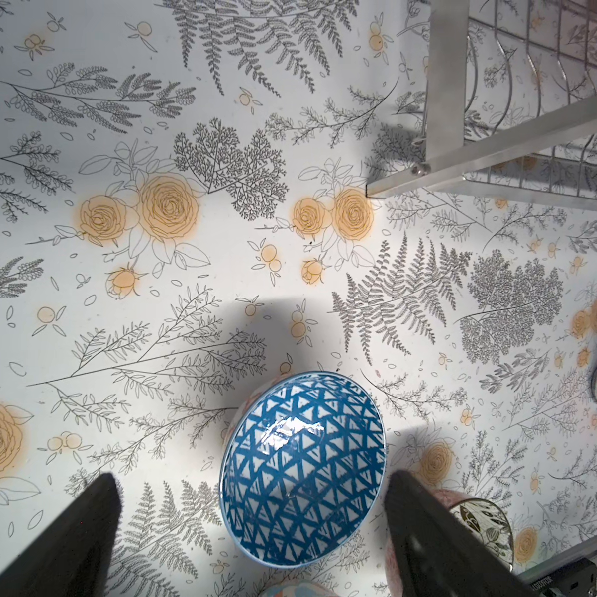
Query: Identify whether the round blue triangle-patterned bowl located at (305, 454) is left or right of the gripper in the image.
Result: I'd say right.
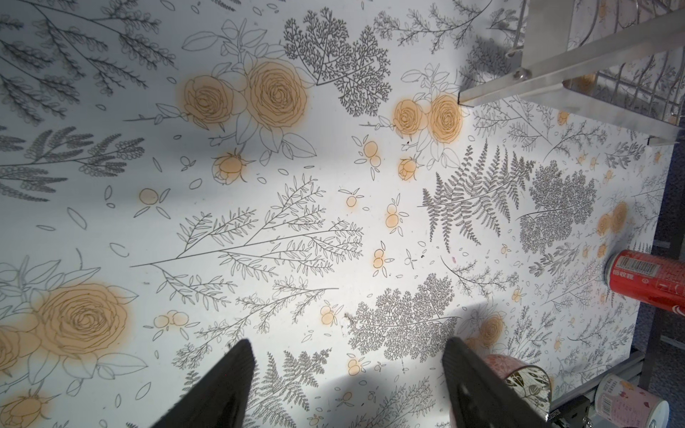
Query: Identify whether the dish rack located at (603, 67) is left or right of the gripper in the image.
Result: I'd say right.
